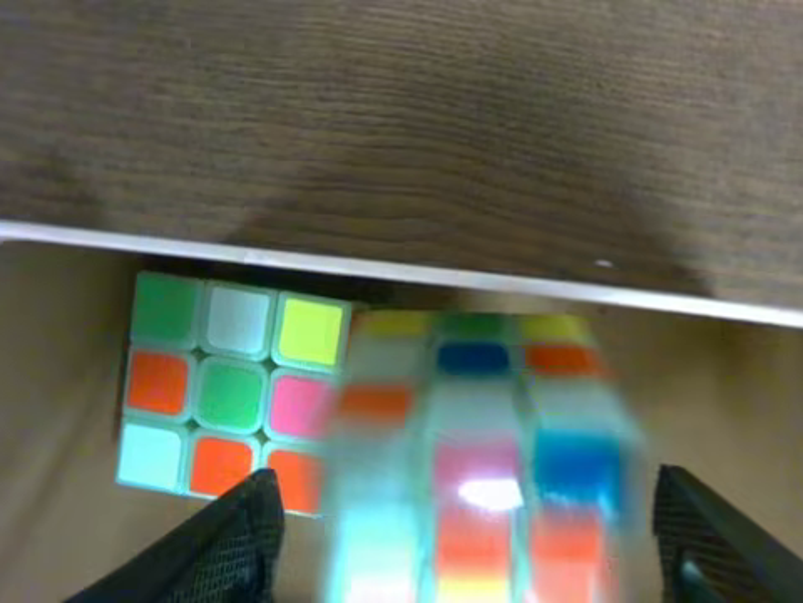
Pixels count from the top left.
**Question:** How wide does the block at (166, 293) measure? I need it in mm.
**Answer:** Approximately 17 millimeters.

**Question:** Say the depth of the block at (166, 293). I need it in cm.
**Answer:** Roughly 13.8 centimeters from the viewpoint.

